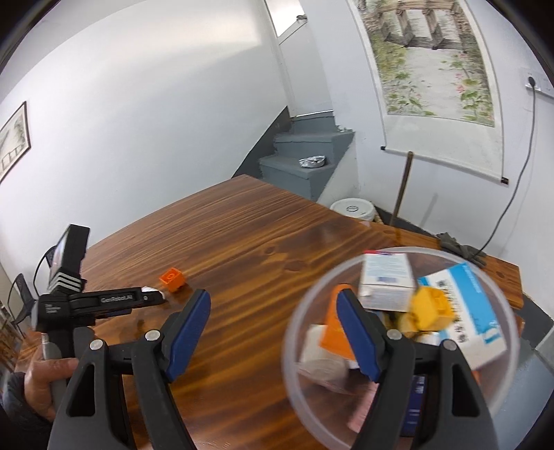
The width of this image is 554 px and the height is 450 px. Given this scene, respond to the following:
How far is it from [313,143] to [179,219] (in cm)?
121.1

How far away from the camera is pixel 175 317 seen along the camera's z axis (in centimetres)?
8.7

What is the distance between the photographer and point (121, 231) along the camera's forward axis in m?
0.708

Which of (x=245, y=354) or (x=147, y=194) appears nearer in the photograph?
(x=245, y=354)

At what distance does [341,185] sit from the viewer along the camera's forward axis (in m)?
1.429

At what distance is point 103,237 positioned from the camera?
5.394 ft

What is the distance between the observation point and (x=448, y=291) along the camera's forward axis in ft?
0.481

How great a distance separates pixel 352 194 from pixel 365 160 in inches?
11.35

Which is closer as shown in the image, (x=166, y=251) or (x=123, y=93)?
(x=166, y=251)

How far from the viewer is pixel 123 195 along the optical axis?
160.8 cm

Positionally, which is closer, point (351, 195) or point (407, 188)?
point (407, 188)

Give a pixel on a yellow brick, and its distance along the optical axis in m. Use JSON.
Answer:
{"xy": [431, 308], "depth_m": 0.120}

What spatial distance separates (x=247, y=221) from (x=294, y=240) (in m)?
0.148

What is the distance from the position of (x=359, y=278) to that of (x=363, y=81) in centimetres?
130.2

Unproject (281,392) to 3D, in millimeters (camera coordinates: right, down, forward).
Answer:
(7, 138, 152)

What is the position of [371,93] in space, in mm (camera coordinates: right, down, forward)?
(584, -845, 951)

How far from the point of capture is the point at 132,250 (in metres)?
0.506

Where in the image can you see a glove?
(461, 248)

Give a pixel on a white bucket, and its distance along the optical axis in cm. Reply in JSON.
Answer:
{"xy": [354, 207], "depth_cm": 131.0}

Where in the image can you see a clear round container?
(294, 349)

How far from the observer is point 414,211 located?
3.526ft

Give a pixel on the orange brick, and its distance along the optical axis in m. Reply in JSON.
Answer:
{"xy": [172, 278], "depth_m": 0.310}
